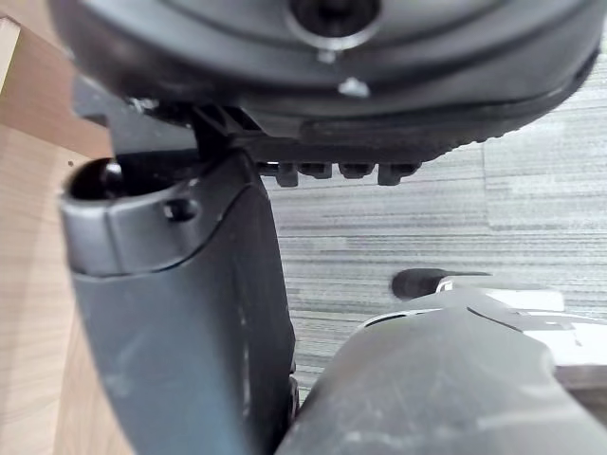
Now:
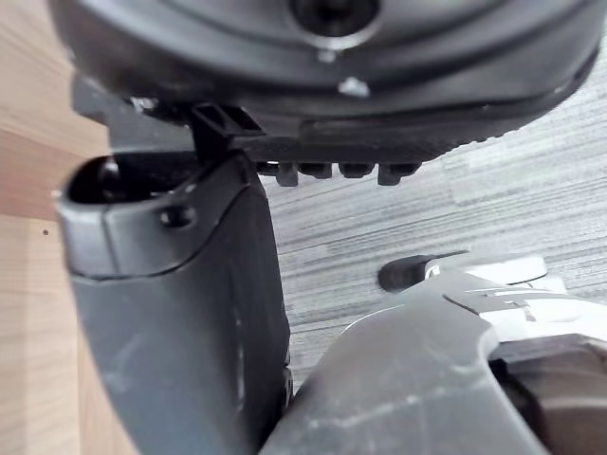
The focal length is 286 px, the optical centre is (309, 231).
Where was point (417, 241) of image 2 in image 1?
[440, 254]
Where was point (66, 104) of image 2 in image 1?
hidden
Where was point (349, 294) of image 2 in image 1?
[359, 291]
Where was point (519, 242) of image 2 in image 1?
[545, 278]
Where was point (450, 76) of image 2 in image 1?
on the gripper
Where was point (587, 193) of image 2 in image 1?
out of view
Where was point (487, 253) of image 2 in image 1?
[510, 282]
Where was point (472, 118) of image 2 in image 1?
on the gripper
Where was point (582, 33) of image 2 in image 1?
on the gripper
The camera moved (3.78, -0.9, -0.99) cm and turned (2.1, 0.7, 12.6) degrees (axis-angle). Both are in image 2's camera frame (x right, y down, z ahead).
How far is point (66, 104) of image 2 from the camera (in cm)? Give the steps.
Same point in image 1: hidden, so can't triangulate
Estimated depth ~ 40.5 cm
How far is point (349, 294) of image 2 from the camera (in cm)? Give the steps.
Same point in image 1: (359, 291)
Lens distortion: small
With the camera's turn undone = (359, 291) rotated by (-2.1, -0.7, -12.6) degrees = (369, 290)
Disparity in x = 369 - 349 = 20 px
Pixels from centre = 369 - 309 = 60 px
Depth = (focal length * move right - pixels from centre * move ahead) / disparity = (286 * 3.78 - 60 * (-0.99)) / 20 = (1081.08 - (-59.4)) / 20 = 1140.48 / 20 = 57.0 cm
